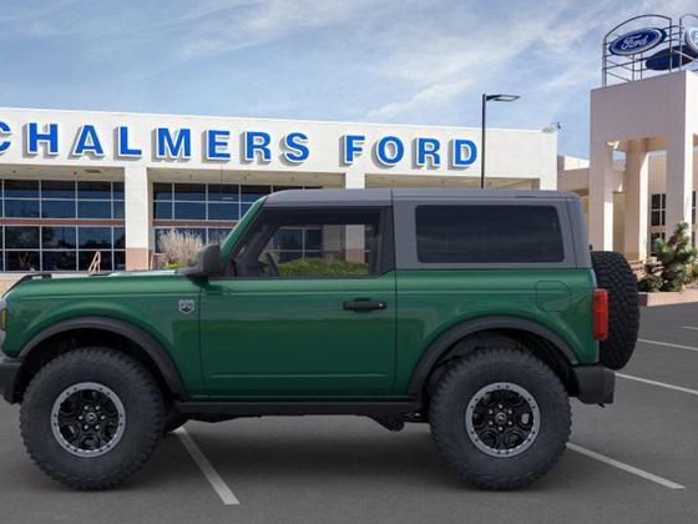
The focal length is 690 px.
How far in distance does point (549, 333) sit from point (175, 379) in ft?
8.52

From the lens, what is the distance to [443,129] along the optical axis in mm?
32829

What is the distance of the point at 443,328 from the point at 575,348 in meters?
0.92

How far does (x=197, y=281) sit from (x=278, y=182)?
3068cm

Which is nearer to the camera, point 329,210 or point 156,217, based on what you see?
point 329,210

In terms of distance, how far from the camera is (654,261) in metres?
26.4

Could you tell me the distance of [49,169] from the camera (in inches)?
1183

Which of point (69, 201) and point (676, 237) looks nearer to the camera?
point (676, 237)

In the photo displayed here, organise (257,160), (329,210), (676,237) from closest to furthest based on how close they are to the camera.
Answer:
1. (329,210)
2. (676,237)
3. (257,160)

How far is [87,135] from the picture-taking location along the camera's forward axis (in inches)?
1147

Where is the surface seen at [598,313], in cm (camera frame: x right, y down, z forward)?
(170, 35, 470)

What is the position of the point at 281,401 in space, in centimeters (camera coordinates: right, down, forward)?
(-48, 97, 480)

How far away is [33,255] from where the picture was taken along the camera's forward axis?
107 ft

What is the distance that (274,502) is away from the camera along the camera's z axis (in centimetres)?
447

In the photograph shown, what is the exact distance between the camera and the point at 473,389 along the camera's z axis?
4674 mm

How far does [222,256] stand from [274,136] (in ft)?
88.5

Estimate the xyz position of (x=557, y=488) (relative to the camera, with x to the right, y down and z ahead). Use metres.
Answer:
(1.46, 1.58, 4.81)

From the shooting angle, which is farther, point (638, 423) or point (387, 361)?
point (638, 423)

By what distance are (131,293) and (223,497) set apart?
1517 millimetres

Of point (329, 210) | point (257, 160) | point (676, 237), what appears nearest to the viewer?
point (329, 210)

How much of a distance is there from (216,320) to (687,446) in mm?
4105

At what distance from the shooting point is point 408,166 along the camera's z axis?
107 feet

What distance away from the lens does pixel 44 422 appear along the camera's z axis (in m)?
4.63
